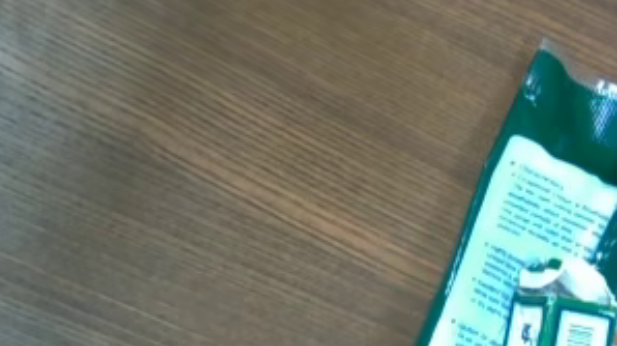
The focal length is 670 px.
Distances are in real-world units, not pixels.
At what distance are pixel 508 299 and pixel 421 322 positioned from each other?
0.035m

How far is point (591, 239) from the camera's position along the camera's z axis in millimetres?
280

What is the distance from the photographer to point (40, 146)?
0.841 feet

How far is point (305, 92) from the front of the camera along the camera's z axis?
0.279m

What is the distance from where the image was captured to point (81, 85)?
0.860 ft

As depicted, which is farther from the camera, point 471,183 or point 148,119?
point 471,183

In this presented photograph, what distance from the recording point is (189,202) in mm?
264

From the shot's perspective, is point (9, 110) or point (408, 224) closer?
point (9, 110)

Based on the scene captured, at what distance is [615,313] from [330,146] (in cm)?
12.4

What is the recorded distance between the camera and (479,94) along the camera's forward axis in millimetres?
293

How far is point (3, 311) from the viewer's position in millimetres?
246

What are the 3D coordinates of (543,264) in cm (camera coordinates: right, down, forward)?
(9.2, 3.6, 27.4)

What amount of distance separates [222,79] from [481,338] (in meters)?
0.145

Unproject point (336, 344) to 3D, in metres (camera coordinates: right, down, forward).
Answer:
(0.011, 0.069, 0.268)

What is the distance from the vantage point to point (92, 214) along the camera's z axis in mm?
257

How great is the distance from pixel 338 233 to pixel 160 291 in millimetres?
75

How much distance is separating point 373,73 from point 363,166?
3.9 cm

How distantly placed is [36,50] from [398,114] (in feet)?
0.489

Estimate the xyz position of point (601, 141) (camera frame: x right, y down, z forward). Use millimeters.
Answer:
(121, -13, 293)

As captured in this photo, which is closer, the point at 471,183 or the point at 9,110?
the point at 9,110

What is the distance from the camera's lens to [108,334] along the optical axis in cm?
25.2
